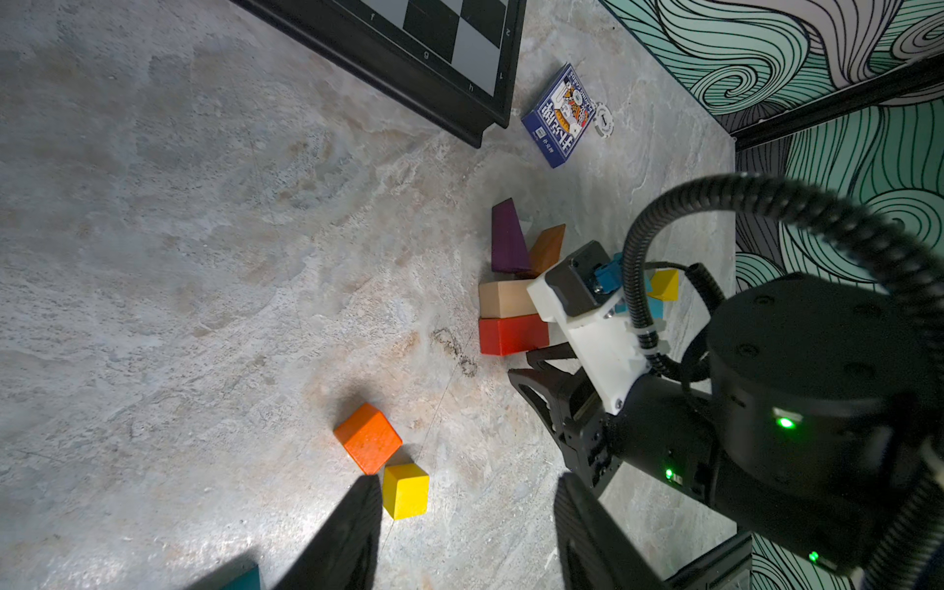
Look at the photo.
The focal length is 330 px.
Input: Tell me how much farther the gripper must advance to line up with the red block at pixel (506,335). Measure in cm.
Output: Close to 18.1 centimeters.
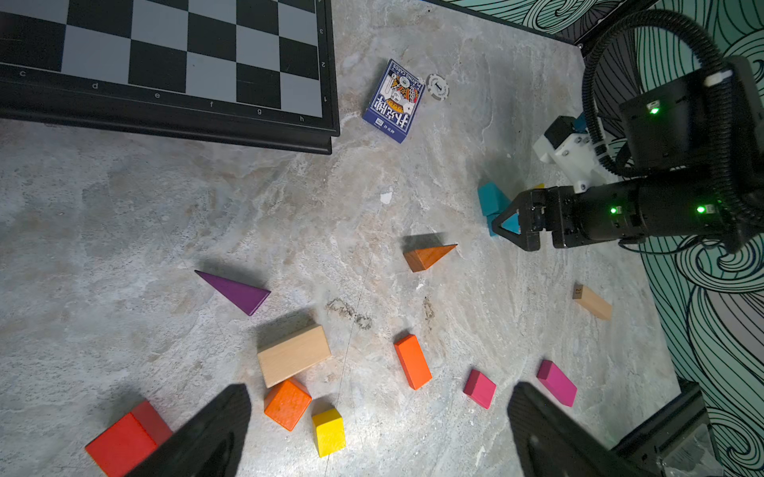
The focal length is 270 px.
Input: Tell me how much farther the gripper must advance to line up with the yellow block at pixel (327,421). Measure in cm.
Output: Close to 8.7 centimeters.
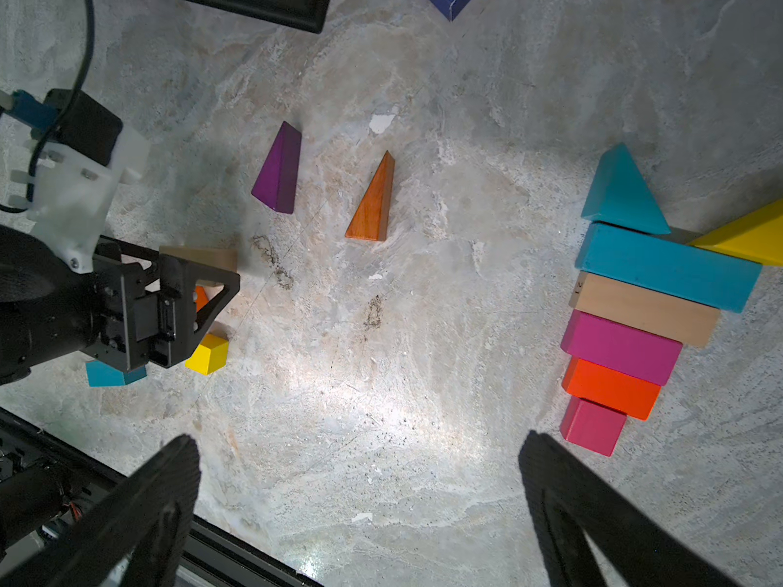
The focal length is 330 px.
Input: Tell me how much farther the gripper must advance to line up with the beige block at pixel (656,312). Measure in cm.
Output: Close to 12.3 centimeters.
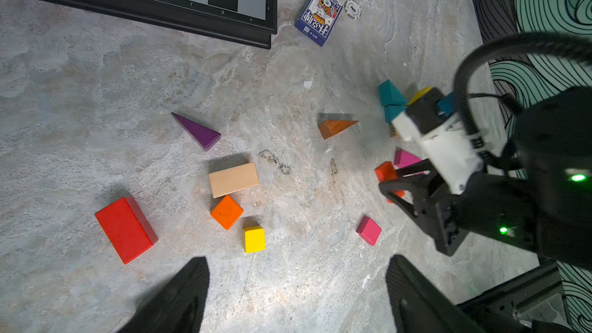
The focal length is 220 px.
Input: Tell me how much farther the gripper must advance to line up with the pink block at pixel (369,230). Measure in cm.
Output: Close to 19.3 centimeters.
